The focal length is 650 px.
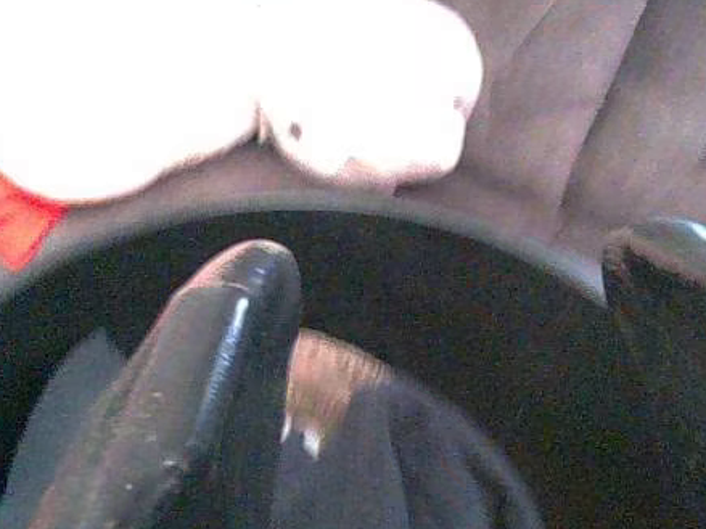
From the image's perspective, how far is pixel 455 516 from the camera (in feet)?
0.555

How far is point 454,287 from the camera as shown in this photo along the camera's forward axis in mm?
291

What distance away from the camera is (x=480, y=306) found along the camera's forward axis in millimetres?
285

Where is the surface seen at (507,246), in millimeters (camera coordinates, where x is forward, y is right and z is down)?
(266, 63, -7)

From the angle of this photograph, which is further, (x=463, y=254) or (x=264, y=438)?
(x=463, y=254)

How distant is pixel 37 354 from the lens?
10.75 inches

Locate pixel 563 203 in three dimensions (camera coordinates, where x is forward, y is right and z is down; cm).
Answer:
(85.6, 27.8, -8.0)

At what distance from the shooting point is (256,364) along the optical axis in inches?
2.80

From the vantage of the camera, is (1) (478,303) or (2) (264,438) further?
(1) (478,303)

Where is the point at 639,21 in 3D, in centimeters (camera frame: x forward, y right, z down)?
(74.0, 32.6, -27.6)

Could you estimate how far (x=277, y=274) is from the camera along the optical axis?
0.282 ft

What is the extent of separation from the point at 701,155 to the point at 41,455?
2.531ft

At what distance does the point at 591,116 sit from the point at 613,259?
0.755 m

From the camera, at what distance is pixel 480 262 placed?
27.6 centimetres

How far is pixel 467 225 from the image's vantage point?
27.9 cm

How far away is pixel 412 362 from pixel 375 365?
0.021 meters

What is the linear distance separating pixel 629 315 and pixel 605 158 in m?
0.775

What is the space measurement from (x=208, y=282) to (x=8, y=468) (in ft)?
0.738

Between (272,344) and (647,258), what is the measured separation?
0.169ft

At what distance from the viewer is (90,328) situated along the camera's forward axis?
0.962 feet

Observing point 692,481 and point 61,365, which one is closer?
point 692,481
